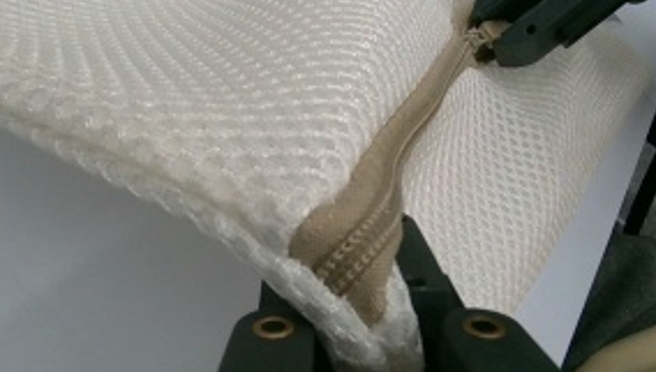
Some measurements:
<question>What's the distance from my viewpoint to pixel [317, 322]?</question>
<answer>Looks like 0.073 m.</answer>
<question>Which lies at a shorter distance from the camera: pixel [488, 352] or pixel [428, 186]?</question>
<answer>The closer one is pixel [488, 352].</answer>
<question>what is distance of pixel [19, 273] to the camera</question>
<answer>It's roughly 0.109 m from the lens.</answer>
